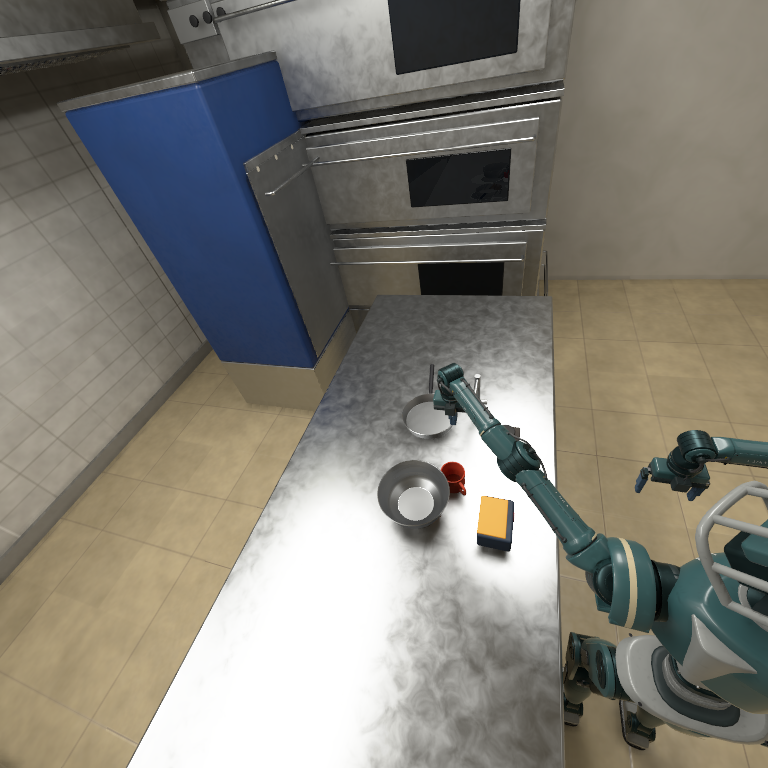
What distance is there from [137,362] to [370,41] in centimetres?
294.7

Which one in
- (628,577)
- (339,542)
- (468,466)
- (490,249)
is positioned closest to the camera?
(628,577)

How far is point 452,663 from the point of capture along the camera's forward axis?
104.2 centimetres

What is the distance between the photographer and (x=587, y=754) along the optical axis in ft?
4.87

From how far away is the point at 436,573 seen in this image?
1215 mm

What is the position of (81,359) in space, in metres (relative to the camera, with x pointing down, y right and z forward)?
(-0.187, -2.308, 2.827)

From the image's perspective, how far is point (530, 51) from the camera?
5.687ft

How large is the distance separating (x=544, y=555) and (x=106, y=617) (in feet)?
8.23

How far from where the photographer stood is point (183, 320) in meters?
3.67

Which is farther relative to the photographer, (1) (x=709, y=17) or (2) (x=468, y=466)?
(1) (x=709, y=17)

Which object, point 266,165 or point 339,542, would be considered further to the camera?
point 266,165

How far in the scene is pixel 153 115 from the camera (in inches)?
67.29

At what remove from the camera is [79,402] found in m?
2.84

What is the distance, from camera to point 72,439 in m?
2.81

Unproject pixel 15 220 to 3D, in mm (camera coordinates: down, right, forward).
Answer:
(-1054, -2376, 2390)

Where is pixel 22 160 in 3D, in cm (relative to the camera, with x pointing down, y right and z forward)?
(-144.6, -233.8, 239.7)

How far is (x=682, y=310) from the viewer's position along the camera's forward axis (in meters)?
3.21

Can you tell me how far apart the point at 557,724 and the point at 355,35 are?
9.292ft

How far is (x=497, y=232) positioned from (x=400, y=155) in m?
0.77

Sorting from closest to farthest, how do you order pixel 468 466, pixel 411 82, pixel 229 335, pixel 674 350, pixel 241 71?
pixel 468 466 < pixel 241 71 < pixel 411 82 < pixel 229 335 < pixel 674 350

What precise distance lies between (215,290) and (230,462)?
1.30 meters

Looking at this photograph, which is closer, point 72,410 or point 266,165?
point 266,165

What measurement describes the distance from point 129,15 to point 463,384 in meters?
3.11
